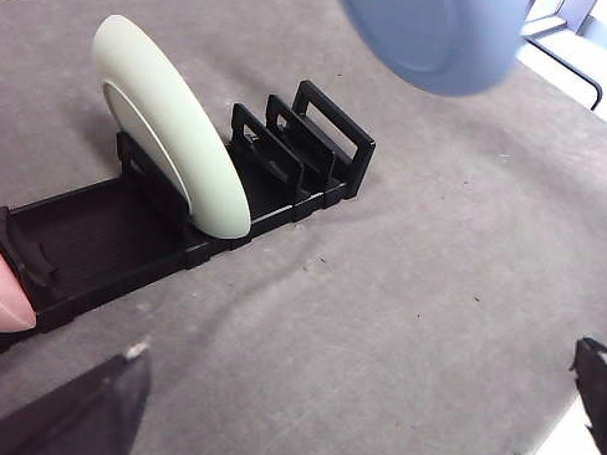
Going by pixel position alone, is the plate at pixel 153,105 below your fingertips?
No.
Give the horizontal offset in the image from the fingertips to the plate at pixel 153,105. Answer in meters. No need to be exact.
Left: 0.14 meters.
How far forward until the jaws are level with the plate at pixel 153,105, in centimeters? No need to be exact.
28 centimeters.
